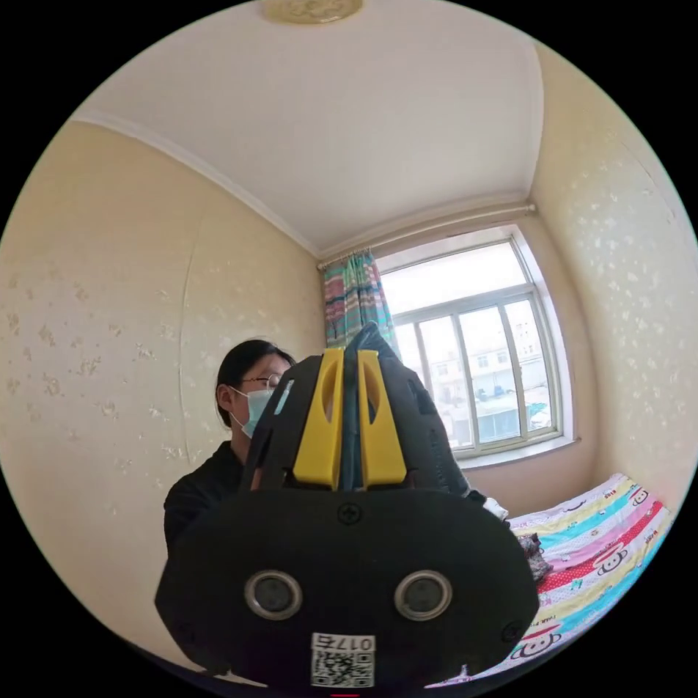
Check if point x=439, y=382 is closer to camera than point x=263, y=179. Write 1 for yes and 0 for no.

0

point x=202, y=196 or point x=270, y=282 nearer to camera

Point x=202, y=196 is closer.

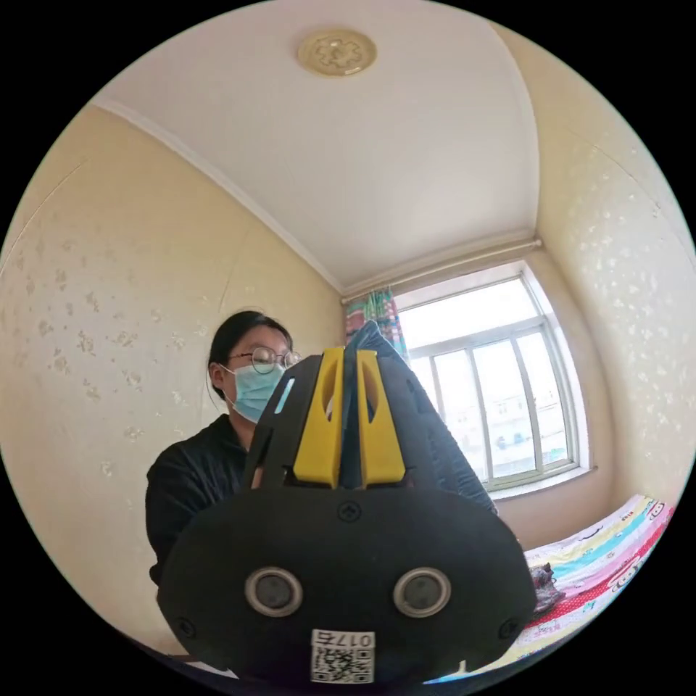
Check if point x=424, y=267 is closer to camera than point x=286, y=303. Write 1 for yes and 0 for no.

0

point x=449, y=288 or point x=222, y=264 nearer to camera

Point x=222, y=264 is closer.

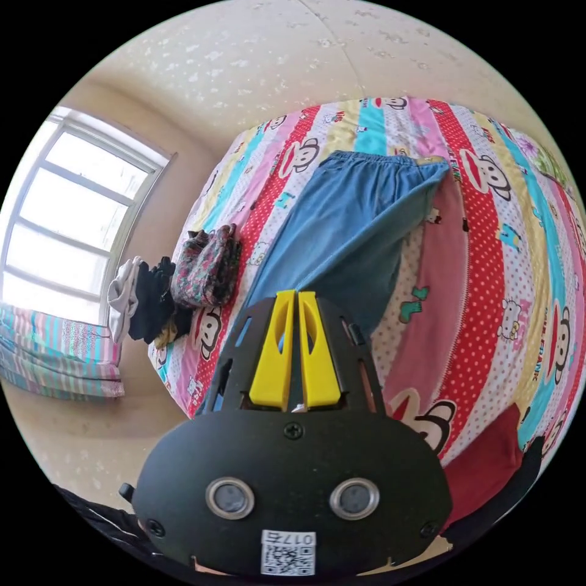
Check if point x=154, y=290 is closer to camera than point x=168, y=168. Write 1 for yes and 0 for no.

1

